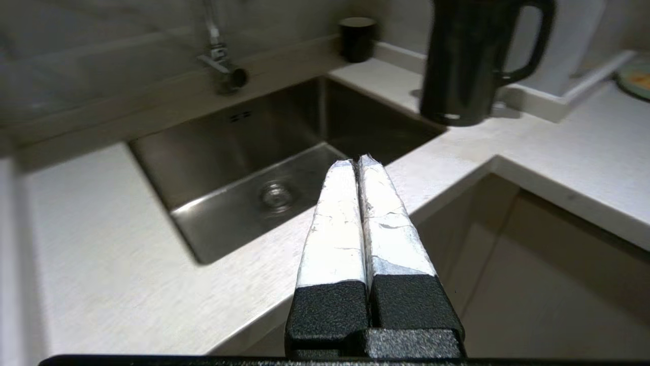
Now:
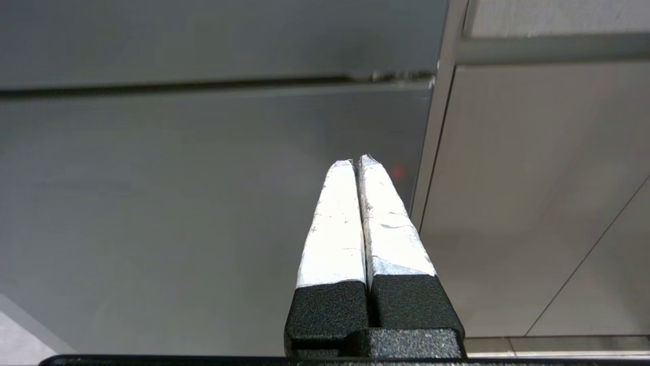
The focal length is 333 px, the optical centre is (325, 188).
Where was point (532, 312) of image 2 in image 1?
out of view
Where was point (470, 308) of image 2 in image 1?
out of view
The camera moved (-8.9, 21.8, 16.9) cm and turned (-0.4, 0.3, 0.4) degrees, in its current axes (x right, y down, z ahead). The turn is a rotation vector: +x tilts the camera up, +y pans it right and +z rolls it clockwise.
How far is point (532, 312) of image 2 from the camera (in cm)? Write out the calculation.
Match in image 1: out of view, so can't triangulate
Depth by eye ≈ 72.1 cm
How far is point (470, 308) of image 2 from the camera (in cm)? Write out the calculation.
Match in image 1: out of view, so can't triangulate
Depth by eye ≈ 69.2 cm
